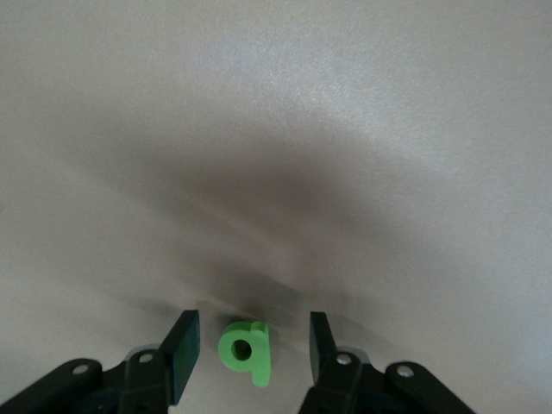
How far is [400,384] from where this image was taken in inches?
3.95

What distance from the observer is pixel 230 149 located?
0.149 meters

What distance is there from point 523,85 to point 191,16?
14.0 centimetres

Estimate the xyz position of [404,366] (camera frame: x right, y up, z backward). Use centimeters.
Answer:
(4.1, -5.1, -10.7)

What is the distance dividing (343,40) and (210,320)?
14.4 cm

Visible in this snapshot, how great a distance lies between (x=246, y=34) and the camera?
0.454 ft

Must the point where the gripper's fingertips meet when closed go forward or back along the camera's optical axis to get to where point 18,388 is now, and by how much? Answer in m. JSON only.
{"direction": "forward", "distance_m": 0.022}

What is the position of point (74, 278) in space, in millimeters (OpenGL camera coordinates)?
(-103, -36, -168)

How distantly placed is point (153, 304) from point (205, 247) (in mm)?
42

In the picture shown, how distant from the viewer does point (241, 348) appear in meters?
0.170

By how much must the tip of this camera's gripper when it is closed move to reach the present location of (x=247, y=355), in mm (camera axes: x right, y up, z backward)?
(-4, -14, -3)

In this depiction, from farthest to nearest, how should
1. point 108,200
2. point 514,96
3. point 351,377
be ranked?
point 108,200 > point 514,96 > point 351,377

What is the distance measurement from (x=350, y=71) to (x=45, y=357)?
0.213 metres

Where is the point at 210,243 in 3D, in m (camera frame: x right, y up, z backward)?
(-0.032, -0.017, -0.160)

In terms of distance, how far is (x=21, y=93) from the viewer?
0.490 feet

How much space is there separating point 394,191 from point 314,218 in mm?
38

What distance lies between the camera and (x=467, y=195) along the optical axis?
0.147 meters

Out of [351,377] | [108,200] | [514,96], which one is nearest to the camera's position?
[351,377]

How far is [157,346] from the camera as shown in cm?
17.3

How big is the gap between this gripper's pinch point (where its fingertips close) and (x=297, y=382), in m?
0.039

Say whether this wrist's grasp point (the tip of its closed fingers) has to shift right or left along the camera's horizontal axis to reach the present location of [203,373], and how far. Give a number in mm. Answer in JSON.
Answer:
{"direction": "left", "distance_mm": 29}

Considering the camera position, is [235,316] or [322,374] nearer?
[322,374]

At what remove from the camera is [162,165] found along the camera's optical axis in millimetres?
153

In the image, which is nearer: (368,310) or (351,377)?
(351,377)

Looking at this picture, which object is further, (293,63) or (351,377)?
(293,63)

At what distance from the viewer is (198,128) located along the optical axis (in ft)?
0.486

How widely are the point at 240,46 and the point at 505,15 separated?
10.7 cm
